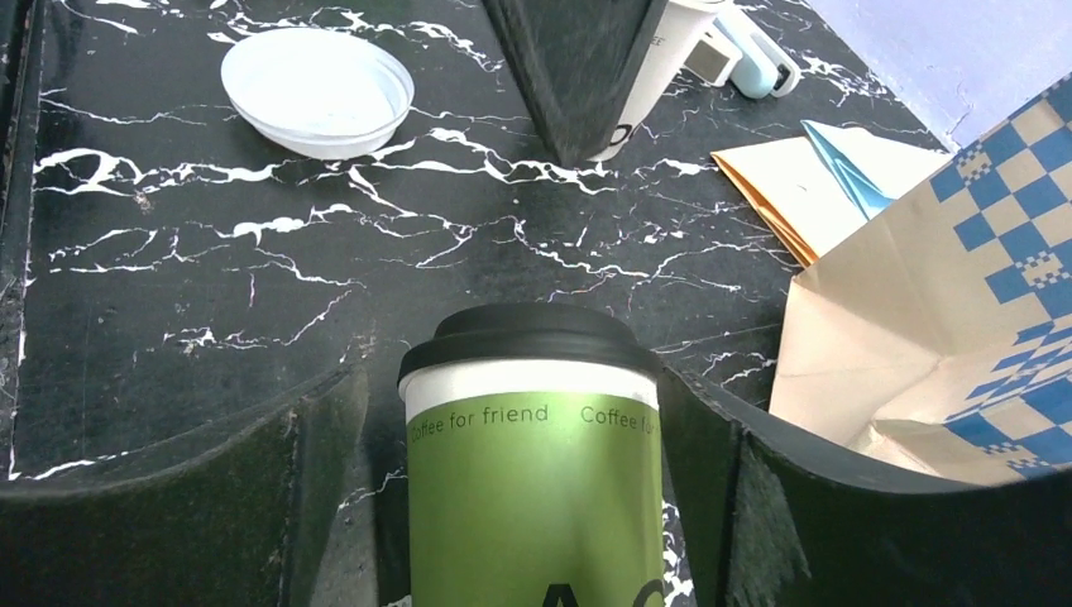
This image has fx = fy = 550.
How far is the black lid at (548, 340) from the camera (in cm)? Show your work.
Physical size ~ 6.3 cm
Opposite edges: (420, 344), (635, 338)
Apparent size = sqrt((635 - 420)**2 + (344 - 338)**2) = 215 px
Distance from the camera = focal length * physical size / apparent size = 550 * 6.3 / 215 = 16.1 cm
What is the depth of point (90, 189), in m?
0.23
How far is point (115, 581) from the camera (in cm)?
6.2
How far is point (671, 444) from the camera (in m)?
0.14
